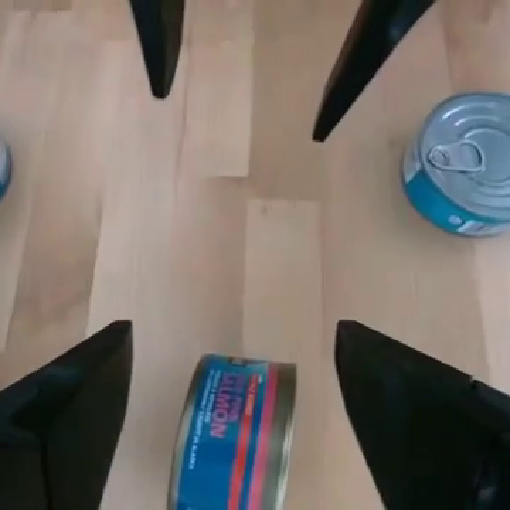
jaw alignment to the silver-lidded tin at (x=486, y=160):
0.160 metres right, then 0.019 metres up
the blue-and-red-labelled tin at (x=231, y=452) distance from fingertips:
0.093 metres
remaining stroke from the jaw tips to the silver-lidded tin at (x=486, y=160):
0.176 metres
